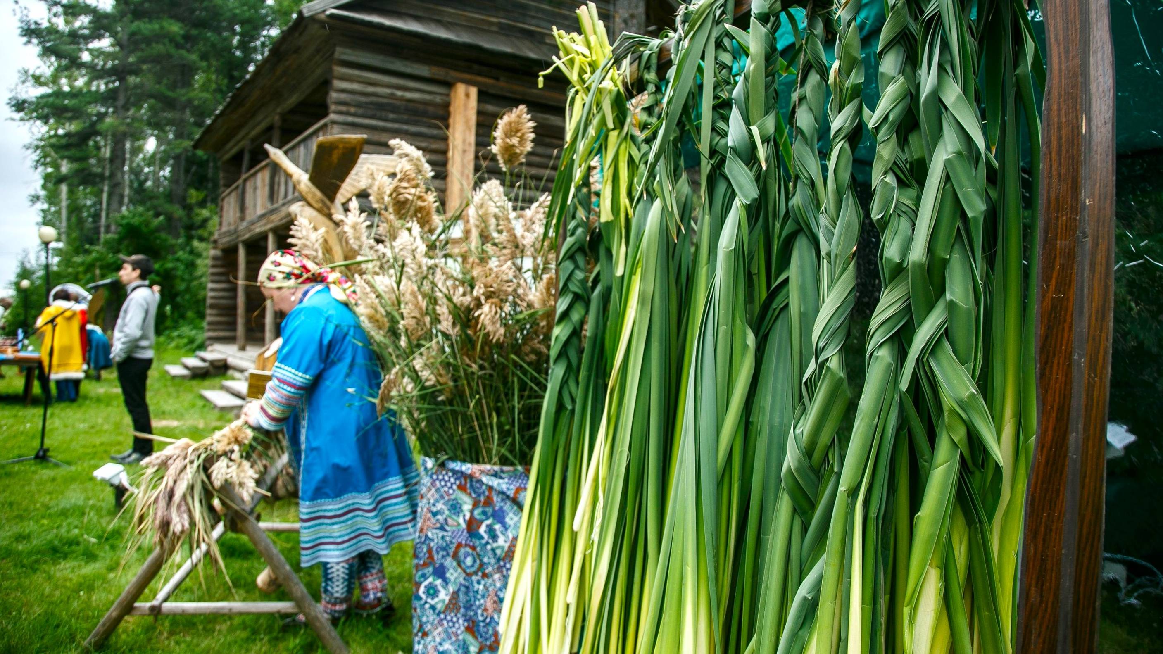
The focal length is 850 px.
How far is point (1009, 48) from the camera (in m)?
1.360
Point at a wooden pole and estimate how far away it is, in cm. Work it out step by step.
Position in the image: (155, 567)
Edge pixels: (85, 641), (287, 457)
Size in the image = sqrt((287 - 85)^2 + (641 - 457)^2) = 273 px
Real size: about 108.9 cm
Depth = focal length * real size / size in the image = 850 * 108.9 / 273 = 339.1 cm
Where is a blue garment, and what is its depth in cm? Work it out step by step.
Position in the image: (341, 435)
Edge pixels: (313, 288), (364, 549)
Size in the image = sqrt((364 - 313)^2 + (549 - 288)^2) = 266 px
Real size: about 107.2 cm
Depth = focal length * real size / size in the image = 850 * 107.2 / 266 = 342.6 cm
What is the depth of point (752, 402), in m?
1.528
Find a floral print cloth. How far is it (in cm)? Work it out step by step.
Position in the image: (463, 555)
Edge pixels: (449, 653), (474, 464)
Size in the image = sqrt((474 - 449)^2 + (653 - 464)^2) = 191 px
Real size: about 58.7 cm
Depth = focal length * real size / size in the image = 850 * 58.7 / 191 = 261.2 cm
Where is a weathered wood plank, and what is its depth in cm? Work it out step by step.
Position in the image: (214, 609)
Edge pixels: (129, 612), (298, 607)
Size in the image = sqrt((298 - 129)^2 + (612 - 607)^2) = 169 px
Real size: about 68.5 cm
Depth = focal length * real size / size in the image = 850 * 68.5 / 169 = 344.5 cm
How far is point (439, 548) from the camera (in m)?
2.640
